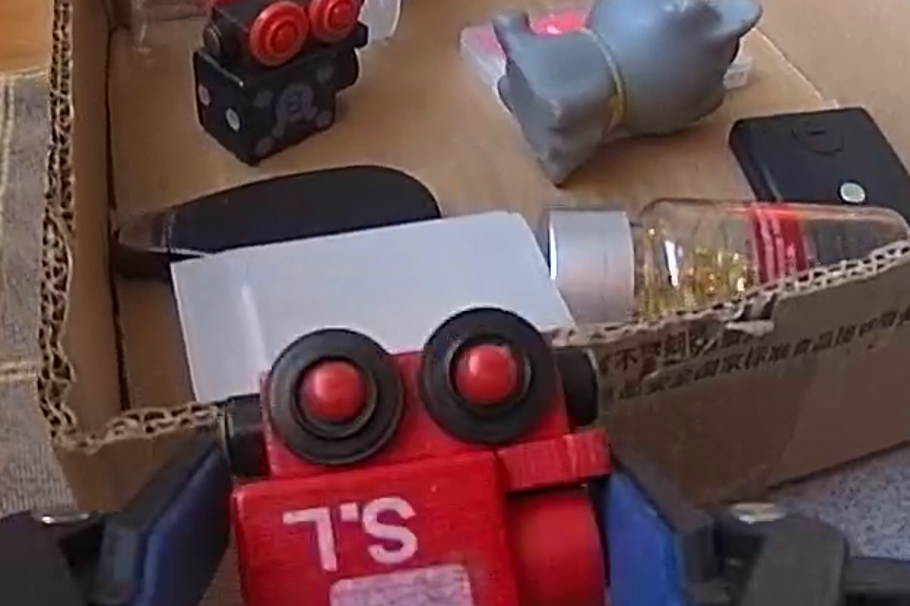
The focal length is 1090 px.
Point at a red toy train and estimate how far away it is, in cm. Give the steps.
Position in the image: (411, 505)
Endpoints: (230, 522), (599, 479)
Span in pixels = √((599 - 230)² + (522 - 479)²) = 371 px
Physical span ≈ 4.7 cm
Distance = focal length × physical span / span in pixels = 1090 × 4.7 / 371 = 13.8 cm
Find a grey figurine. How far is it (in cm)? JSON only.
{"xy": [646, 64], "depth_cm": 30.6}
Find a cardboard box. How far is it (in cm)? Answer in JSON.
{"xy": [833, 368], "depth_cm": 22.5}
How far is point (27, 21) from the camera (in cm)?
42.5
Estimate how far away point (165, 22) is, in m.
0.369
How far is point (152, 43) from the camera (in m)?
0.376
